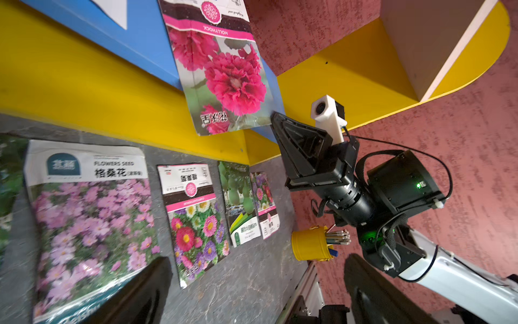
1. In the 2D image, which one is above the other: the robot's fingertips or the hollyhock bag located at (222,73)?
the hollyhock bag located at (222,73)
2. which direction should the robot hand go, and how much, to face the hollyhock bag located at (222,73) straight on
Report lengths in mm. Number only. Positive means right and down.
(-38, -78)
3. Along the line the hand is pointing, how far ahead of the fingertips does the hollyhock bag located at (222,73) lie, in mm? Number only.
153
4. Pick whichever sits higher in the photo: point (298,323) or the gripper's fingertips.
the gripper's fingertips
